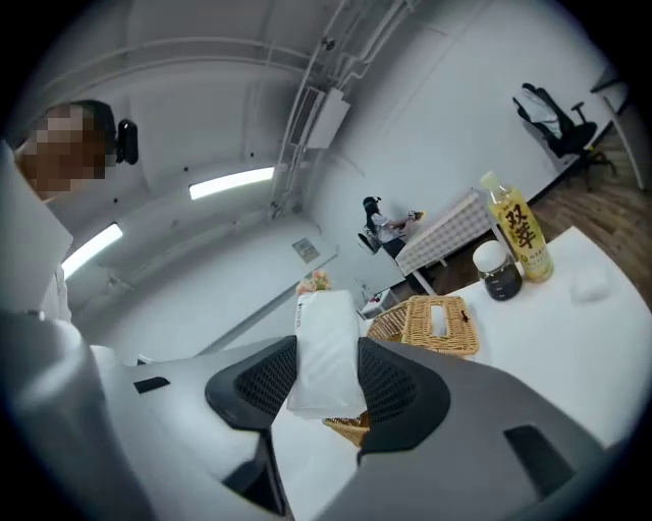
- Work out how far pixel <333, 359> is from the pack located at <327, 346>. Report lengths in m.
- The distance from pixel <333, 359> to the pack located at <327, 346> is 0.01m.
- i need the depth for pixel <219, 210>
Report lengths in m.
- The camera is separated from pixel <219, 210> by 2.32m.
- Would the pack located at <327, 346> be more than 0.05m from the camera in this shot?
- yes
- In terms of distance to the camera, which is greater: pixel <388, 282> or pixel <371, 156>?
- Between pixel <388, 282> and pixel <371, 156>, the more distant from the lens is pixel <388, 282>.
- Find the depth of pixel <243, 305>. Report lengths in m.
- Along the camera's viewing axis, pixel <243, 305> is 2.31m out.
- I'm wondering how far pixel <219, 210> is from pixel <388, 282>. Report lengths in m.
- Between pixel <388, 282> and pixel <219, 210>, the distance is 3.51m.
